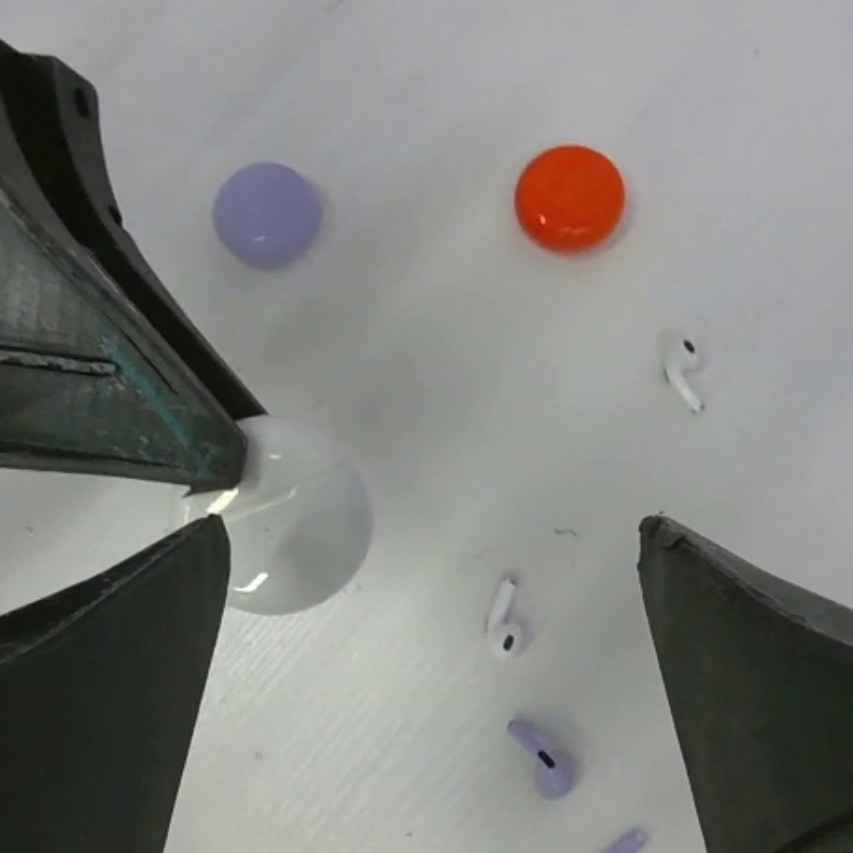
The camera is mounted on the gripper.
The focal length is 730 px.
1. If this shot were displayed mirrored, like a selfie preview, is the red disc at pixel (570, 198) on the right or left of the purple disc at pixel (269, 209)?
left
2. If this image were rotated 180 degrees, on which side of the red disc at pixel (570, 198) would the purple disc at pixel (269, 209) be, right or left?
right
